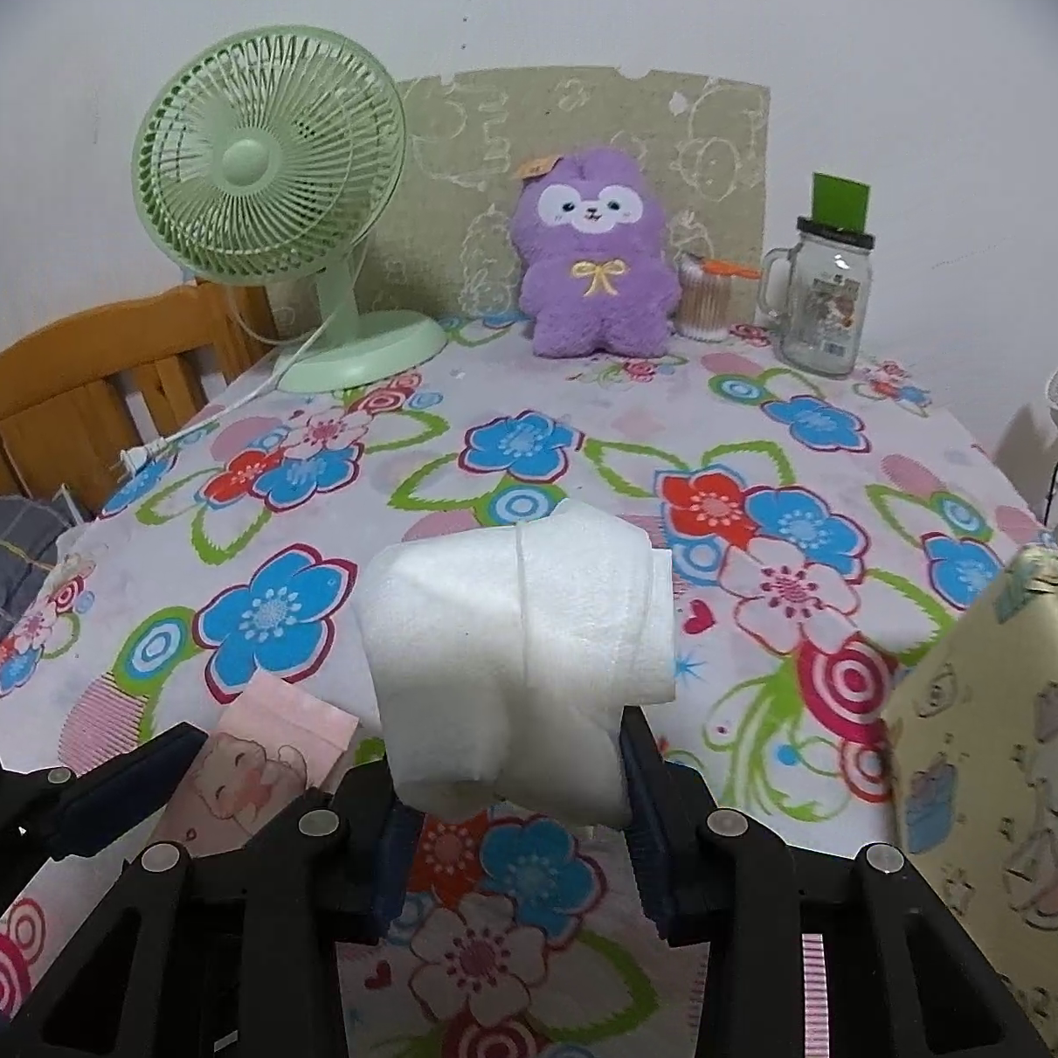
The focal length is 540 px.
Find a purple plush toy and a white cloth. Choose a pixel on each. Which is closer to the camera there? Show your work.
Purple plush toy: at (601, 284), depth ≈ 38.4 cm
White cloth: at (508, 643), depth ≈ 10.1 cm
Depths: 10.1 < 38.4
Answer: white cloth
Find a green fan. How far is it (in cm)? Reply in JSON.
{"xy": [231, 210], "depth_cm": 26.6}
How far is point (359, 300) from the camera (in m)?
0.530
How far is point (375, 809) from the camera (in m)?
0.083
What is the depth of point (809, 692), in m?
0.186
